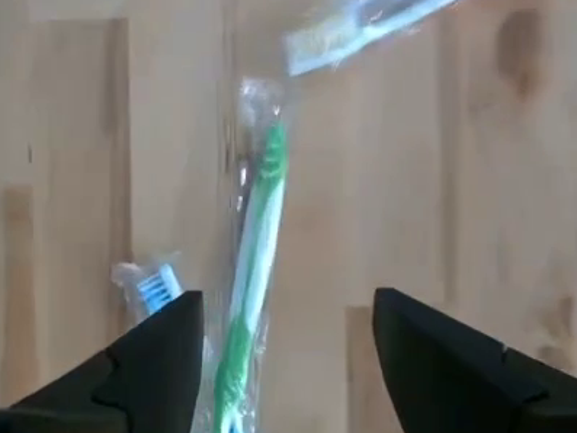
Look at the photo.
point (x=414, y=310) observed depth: 9 centimetres.
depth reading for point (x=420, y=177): 19 centimetres.
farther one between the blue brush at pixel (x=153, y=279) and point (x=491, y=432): The blue brush at pixel (x=153, y=279).
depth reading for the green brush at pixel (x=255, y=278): 19 centimetres.
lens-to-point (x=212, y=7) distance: 19 centimetres.
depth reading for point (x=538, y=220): 19 centimetres.
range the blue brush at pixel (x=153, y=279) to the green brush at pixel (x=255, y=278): 4 centimetres.
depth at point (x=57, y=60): 19 centimetres.
